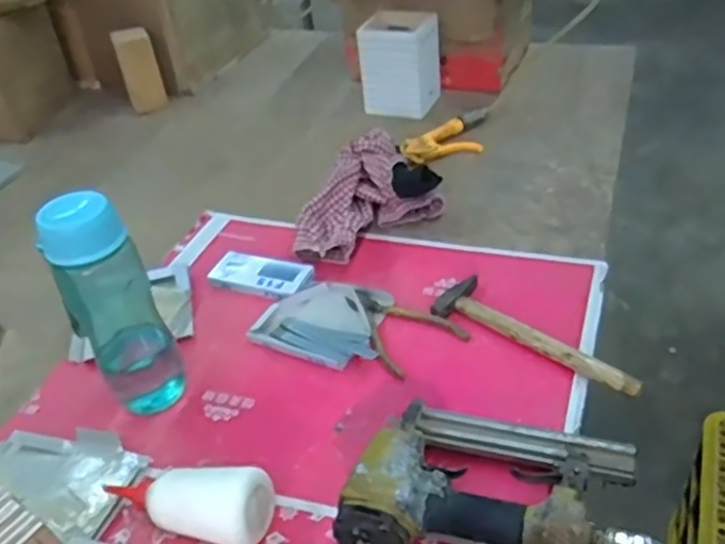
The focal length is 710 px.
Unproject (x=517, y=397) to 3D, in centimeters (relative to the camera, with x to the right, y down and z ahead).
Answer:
(16.1, 13.0, 72.0)

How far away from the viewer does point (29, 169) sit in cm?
118.5

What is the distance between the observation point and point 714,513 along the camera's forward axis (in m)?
0.968

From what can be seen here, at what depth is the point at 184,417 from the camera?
29.07 inches

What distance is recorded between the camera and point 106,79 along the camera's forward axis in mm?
1452

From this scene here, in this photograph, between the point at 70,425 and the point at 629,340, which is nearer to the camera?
the point at 70,425

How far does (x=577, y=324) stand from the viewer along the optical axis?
0.775m

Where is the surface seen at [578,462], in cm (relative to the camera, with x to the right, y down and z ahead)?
(18.9, 16.6, 59.9)

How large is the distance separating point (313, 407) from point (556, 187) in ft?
1.658

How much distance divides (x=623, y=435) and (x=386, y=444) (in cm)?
100.3

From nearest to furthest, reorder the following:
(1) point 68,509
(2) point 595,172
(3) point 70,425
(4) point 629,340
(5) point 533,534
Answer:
(5) point 533,534
(1) point 68,509
(3) point 70,425
(2) point 595,172
(4) point 629,340

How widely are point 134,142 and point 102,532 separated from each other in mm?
752

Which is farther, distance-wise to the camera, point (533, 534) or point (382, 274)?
point (382, 274)

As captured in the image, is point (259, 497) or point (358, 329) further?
point (358, 329)

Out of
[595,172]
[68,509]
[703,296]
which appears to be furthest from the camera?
[703,296]

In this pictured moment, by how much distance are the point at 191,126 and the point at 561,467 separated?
895 millimetres

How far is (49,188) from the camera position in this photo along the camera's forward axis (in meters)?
1.158

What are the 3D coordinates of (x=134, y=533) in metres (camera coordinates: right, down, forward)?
(-0.198, 0.229, 0.629)

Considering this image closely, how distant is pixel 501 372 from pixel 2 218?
793 mm

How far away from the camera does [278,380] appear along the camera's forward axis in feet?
2.501

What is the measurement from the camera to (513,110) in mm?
1224

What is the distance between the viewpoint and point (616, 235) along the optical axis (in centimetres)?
193.4

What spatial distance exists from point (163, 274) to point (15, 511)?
42.4cm
